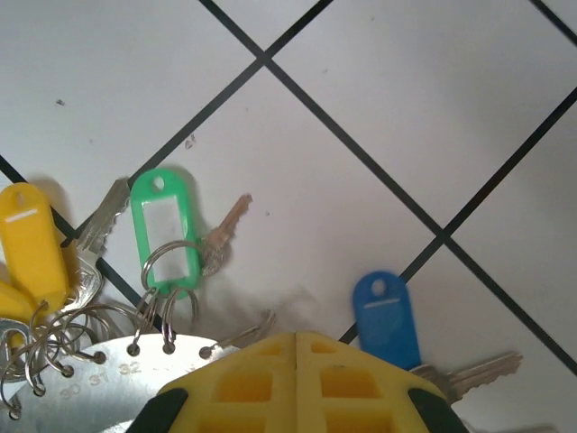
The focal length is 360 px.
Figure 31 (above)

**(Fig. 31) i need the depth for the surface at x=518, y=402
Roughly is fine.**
Approx. 14 centimeters.

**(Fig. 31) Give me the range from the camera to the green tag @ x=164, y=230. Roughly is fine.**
Approx. 13 centimeters.

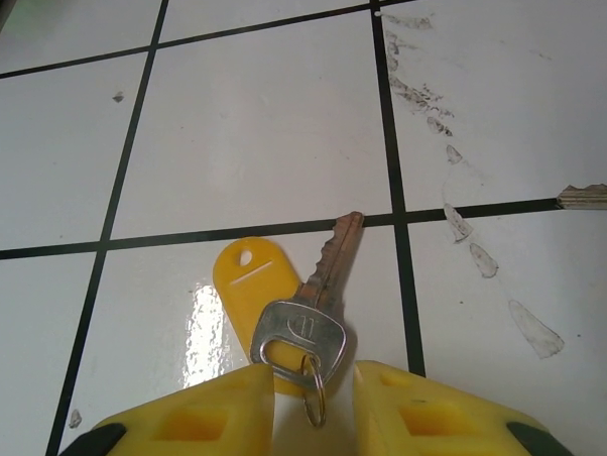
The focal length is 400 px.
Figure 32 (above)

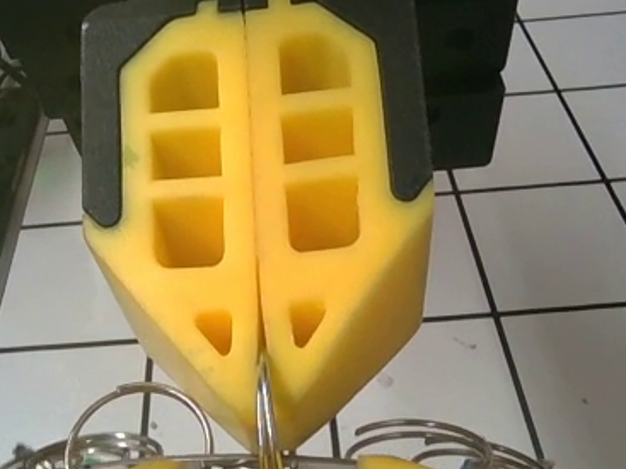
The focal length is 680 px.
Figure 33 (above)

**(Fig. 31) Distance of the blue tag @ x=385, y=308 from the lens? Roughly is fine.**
Approx. 13 centimeters.

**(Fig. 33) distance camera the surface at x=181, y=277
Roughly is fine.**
Approx. 9 centimeters.

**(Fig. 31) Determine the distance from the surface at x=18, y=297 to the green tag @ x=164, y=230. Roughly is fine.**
Approx. 6 centimeters.

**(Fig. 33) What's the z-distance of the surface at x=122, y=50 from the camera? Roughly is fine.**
Approx. 10 centimeters.

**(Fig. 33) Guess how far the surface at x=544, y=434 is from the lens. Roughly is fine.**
Approx. 35 centimeters.

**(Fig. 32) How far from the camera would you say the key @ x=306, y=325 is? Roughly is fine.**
Approx. 11 centimeters.

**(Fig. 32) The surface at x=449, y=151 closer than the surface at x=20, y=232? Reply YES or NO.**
YES.

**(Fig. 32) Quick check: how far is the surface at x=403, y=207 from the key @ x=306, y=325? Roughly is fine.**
Approx. 5 centimeters.

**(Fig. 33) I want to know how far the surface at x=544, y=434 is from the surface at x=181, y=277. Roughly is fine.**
Approx. 30 centimeters.

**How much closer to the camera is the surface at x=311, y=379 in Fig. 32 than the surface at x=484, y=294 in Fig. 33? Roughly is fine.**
31 centimeters.

